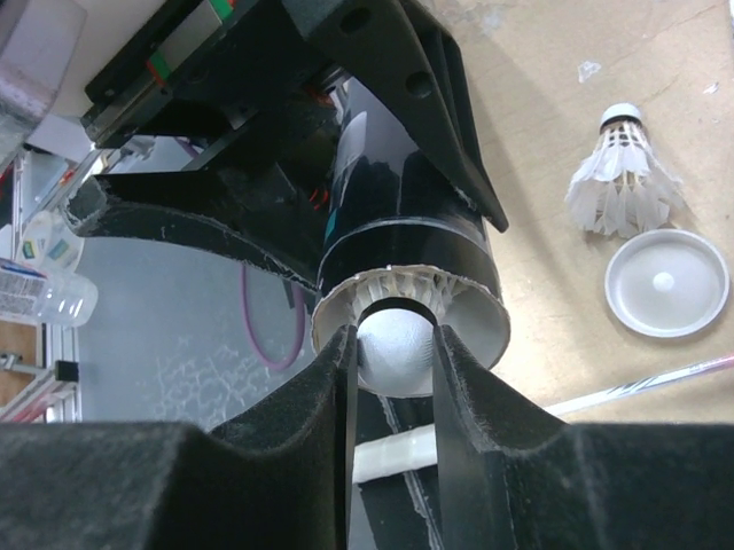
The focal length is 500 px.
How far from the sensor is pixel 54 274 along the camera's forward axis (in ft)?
2.207

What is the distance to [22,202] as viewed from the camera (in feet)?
3.667

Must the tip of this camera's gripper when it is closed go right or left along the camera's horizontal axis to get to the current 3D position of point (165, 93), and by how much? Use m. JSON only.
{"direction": "left", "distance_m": 0.063}

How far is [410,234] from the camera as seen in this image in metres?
0.160

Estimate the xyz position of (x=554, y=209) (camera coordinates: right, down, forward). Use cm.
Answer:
(13.4, -4.7, 34.6)

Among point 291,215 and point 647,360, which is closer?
point 291,215

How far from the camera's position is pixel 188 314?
1.871 feet

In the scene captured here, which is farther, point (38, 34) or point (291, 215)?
point (291, 215)

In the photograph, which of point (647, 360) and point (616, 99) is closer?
point (647, 360)

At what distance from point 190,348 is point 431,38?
463mm

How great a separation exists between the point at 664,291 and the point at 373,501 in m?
0.249

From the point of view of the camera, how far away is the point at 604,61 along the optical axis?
0.350 m

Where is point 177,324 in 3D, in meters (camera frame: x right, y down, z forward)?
(-0.213, 0.057, 0.577)

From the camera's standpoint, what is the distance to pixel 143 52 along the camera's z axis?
0.131 metres

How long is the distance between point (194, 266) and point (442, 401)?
1.770 feet

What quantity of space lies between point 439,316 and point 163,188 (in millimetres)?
98

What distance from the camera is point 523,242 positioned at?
13.94 inches

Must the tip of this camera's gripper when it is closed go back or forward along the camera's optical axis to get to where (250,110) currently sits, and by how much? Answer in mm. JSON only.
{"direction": "forward", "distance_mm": 28}

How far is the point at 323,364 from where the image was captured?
0.355 ft

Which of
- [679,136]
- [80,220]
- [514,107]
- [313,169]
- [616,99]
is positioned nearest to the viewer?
[80,220]

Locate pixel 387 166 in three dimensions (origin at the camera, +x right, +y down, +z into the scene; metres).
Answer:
(0.008, -0.041, 0.190)

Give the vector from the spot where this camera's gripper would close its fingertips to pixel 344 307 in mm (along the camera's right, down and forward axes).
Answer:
(-16, -7, 13)

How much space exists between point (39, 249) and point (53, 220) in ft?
0.155

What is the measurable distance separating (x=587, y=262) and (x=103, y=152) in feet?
2.525

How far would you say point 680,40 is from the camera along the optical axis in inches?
12.59

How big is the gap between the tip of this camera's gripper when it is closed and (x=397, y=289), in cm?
1.4

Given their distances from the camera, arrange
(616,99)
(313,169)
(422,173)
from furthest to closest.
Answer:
(616,99) → (313,169) → (422,173)
